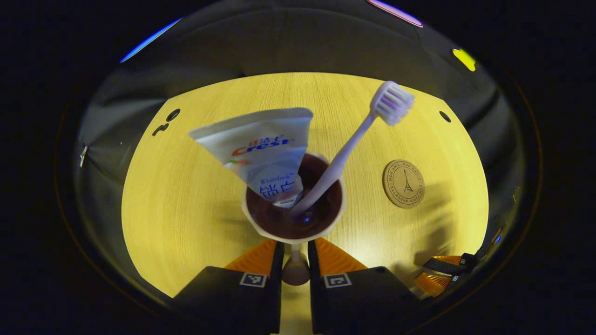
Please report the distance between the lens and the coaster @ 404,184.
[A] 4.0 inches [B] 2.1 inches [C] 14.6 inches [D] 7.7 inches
D
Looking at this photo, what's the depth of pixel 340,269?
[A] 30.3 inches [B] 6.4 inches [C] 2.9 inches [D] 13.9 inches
C
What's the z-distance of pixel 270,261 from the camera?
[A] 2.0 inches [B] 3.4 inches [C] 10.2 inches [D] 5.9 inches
B
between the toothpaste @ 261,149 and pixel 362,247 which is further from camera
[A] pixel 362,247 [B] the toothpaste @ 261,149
A
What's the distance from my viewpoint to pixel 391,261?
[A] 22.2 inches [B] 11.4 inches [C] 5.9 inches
C
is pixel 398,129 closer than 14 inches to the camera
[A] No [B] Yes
B
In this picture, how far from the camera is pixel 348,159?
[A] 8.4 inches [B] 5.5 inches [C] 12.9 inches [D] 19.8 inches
A
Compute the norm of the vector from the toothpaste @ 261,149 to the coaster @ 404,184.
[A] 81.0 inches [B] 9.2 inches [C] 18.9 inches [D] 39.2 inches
B
